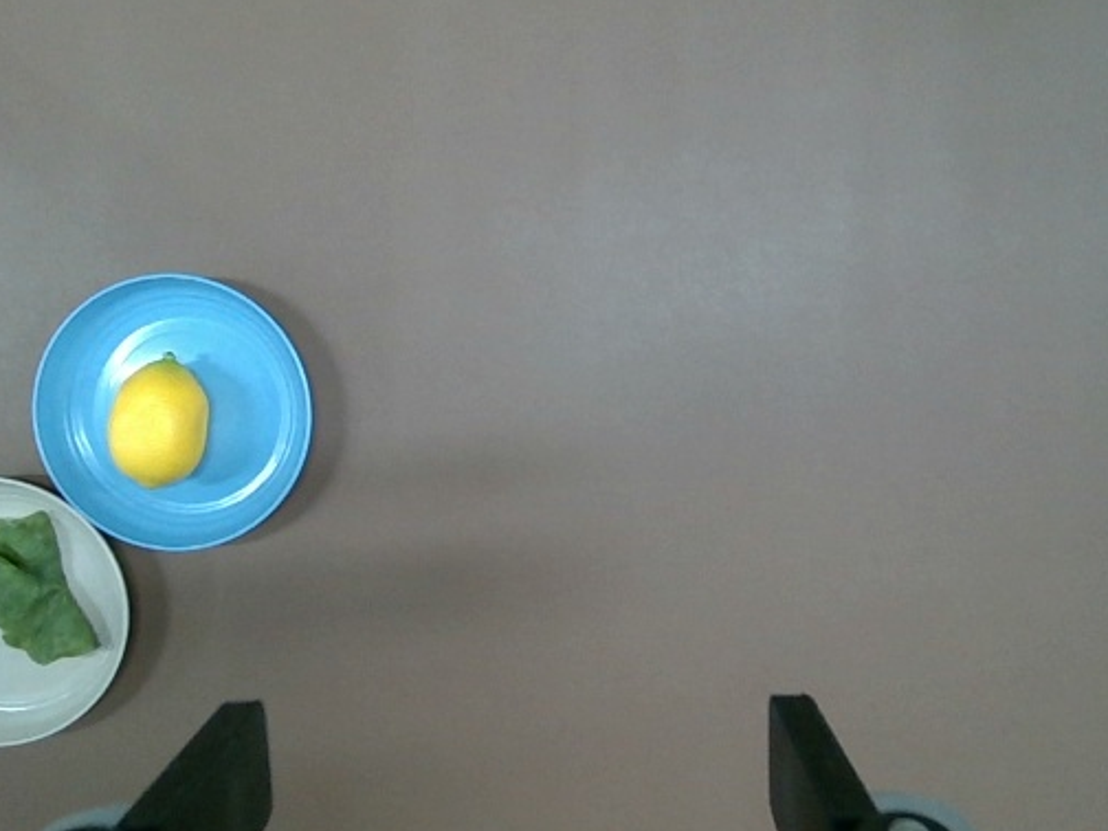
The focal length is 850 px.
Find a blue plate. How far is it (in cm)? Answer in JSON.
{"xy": [242, 357], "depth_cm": 62.1}
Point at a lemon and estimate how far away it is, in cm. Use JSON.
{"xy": [159, 423], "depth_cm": 56.7}
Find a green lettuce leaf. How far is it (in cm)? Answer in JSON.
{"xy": [36, 614], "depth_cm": 62.1}
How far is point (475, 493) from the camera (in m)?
0.635
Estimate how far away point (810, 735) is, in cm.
13.1
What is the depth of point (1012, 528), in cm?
64.1
